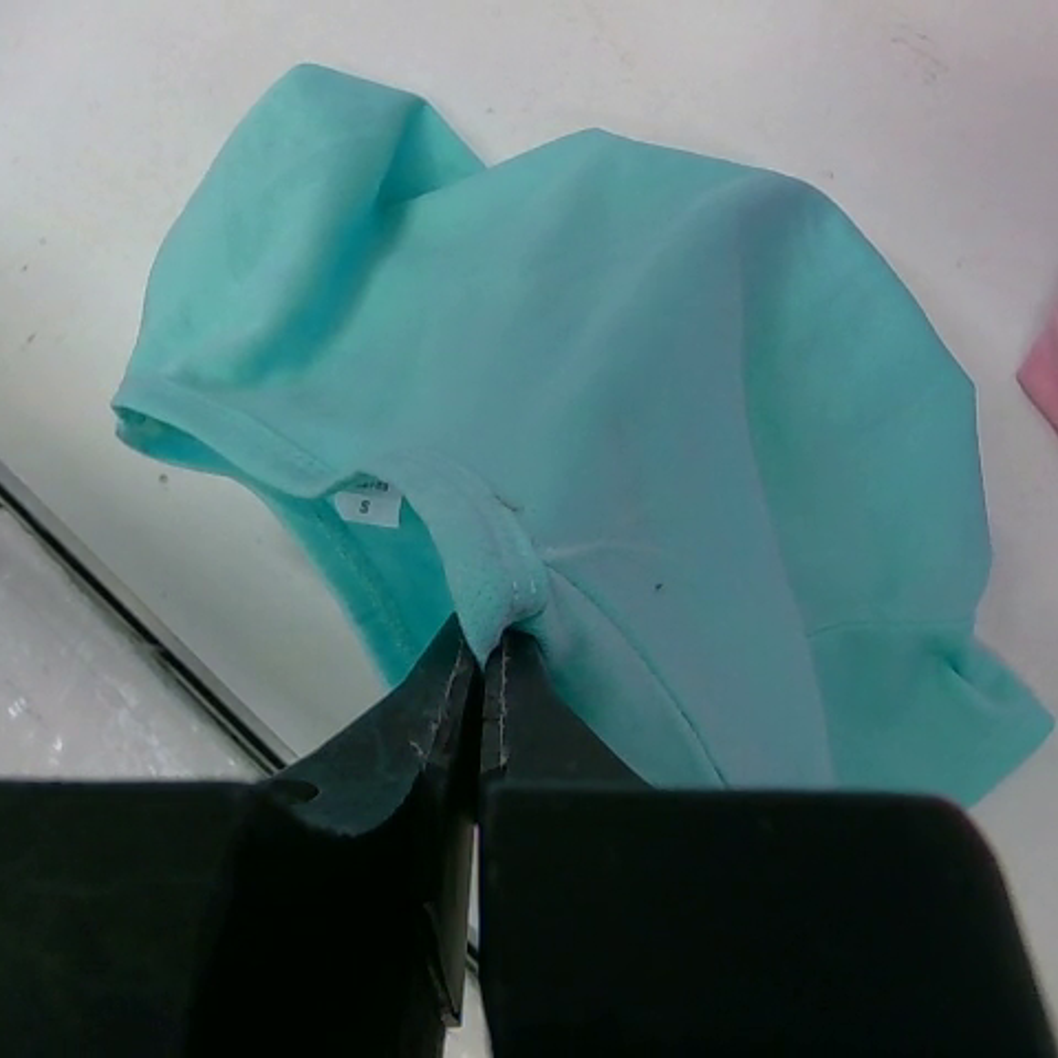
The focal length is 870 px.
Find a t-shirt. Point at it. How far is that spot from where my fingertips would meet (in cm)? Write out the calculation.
Where the fingertips would meet: at (487, 634), depth: about 14.9 cm
T-shirt: at (679, 397), depth: about 25.1 cm
Ahead = object depth - fingertip depth = 25.1 - 14.9 = 10.2 cm
Right of the fingertips: about 5.2 cm
Down from the fingertips: about -5.5 cm
Total distance = sqrt(ahead^2 + right^2 + down^2) = sqrt(10.2^2 + 5.2^2 + (-5.5)^2) = 12.7 cm
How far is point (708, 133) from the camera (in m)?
0.362
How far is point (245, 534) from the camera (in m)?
0.367
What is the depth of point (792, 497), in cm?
29.6
